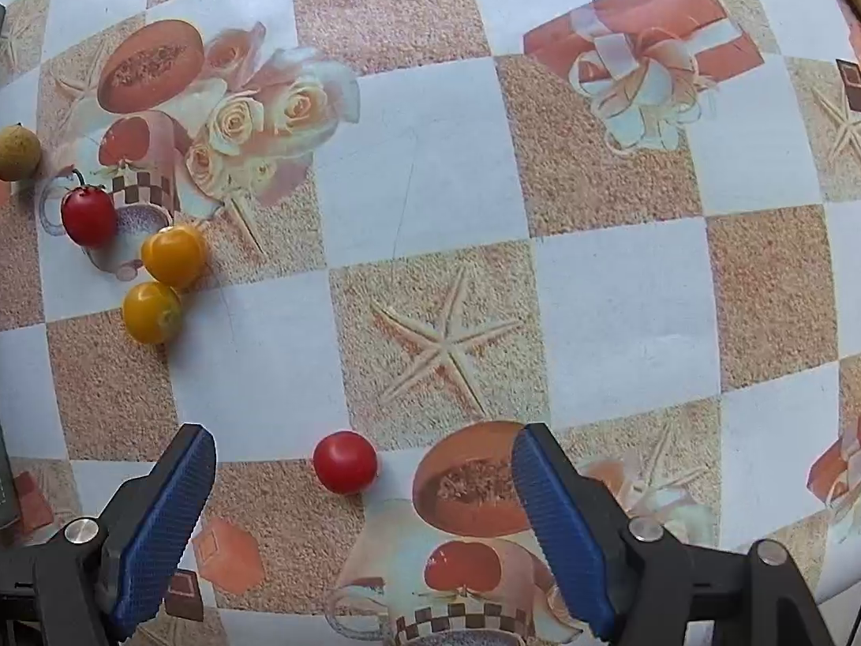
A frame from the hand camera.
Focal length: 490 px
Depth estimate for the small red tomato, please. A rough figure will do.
14 cm
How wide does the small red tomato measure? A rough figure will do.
2 cm
